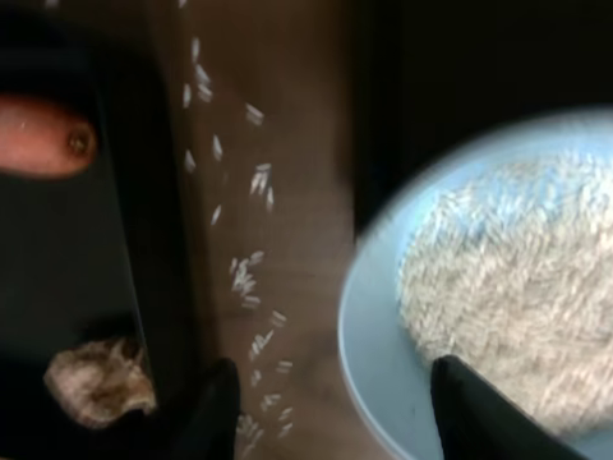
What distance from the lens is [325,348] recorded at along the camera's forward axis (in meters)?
0.18

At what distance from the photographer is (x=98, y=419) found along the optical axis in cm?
19.9

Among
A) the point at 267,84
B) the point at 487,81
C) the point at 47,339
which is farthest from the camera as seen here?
the point at 47,339

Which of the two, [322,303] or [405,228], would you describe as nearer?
[405,228]

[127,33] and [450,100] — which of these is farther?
[127,33]

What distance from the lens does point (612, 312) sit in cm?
12.3

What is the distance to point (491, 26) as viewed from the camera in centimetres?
12.1

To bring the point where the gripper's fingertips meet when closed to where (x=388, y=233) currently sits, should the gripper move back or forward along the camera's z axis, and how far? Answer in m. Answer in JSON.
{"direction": "forward", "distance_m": 0.050}

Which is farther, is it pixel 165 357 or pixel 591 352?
pixel 165 357

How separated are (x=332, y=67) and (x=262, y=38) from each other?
0.086 feet

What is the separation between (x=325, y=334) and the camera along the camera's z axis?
0.580 ft

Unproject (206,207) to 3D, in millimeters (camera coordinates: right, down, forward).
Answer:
(-40, -9, 172)

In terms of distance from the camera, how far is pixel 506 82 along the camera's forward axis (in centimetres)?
12.5

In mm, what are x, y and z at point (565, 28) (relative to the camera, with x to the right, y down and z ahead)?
(76, -59, 116)

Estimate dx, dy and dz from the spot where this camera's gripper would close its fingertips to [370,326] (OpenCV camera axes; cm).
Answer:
(1.7, 0.0, 4.9)

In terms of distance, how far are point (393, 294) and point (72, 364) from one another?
14.7 centimetres

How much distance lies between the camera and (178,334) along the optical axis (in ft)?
0.58

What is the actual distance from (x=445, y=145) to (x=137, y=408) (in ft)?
0.60

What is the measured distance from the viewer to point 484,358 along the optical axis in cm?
14.3

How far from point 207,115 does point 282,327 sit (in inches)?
3.64

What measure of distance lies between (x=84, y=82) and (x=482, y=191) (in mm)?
150

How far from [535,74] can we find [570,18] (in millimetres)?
17

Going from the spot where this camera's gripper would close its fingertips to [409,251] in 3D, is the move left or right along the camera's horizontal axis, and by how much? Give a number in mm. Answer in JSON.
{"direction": "right", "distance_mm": 30}

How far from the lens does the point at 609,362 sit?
126 millimetres

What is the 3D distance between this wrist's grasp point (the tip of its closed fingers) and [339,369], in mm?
91

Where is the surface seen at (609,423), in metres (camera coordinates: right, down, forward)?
(0.101, 0.064, 0.129)

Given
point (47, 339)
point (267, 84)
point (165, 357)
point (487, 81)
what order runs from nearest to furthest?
point (487, 81) < point (267, 84) < point (165, 357) < point (47, 339)
